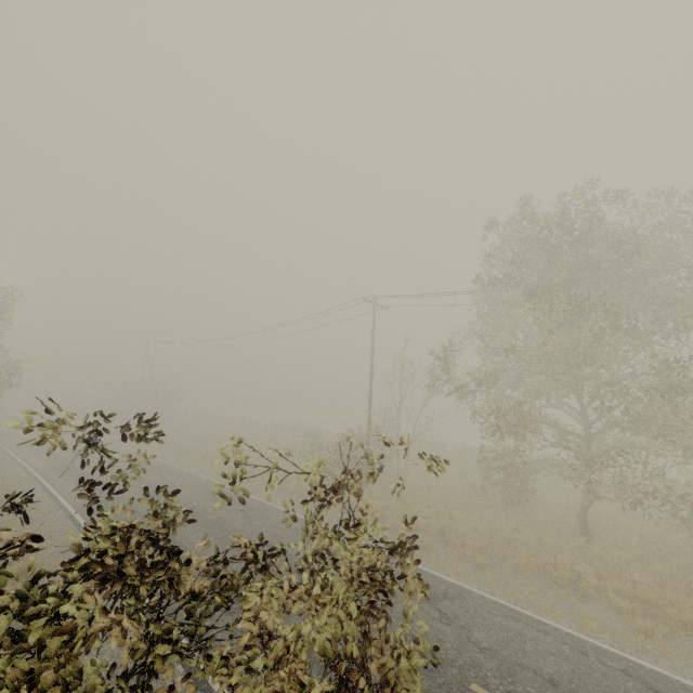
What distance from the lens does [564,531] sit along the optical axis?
14.7 meters

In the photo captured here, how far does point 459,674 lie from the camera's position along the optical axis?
24.8ft

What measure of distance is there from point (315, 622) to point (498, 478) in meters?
17.1

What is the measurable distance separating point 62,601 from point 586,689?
10058 mm

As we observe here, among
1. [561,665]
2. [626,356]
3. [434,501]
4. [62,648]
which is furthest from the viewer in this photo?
[434,501]

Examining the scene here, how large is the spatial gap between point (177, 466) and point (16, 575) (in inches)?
1048

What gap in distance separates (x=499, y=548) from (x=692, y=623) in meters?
5.65

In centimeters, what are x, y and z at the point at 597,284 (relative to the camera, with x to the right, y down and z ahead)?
(987, -245, 1364)

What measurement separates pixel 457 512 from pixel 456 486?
5281 millimetres

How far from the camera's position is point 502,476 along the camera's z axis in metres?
17.3

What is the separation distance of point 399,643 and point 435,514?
555 inches

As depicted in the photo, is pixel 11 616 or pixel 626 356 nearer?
pixel 11 616

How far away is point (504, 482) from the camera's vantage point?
17.3 m

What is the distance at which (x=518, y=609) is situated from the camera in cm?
1002

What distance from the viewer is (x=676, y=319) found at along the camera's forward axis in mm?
11148

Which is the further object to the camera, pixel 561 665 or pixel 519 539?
pixel 519 539

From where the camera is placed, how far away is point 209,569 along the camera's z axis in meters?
3.51

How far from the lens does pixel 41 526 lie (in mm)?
15242

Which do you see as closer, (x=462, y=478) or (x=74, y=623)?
(x=74, y=623)

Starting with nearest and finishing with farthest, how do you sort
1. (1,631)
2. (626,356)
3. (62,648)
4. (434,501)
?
(1,631)
(62,648)
(626,356)
(434,501)

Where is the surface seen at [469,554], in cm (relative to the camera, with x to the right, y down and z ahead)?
(461, 782, 1299)

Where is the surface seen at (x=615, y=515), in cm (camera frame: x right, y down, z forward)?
(1310, 825, 1688)
